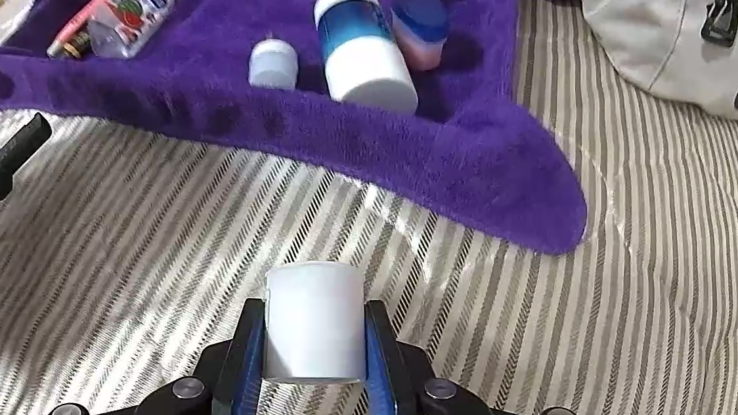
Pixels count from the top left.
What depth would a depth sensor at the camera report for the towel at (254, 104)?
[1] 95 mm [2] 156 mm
2
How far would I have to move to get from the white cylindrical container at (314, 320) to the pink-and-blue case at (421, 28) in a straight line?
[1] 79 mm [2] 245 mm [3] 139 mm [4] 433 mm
3
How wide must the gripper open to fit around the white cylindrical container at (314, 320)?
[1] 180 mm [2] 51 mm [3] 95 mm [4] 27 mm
4
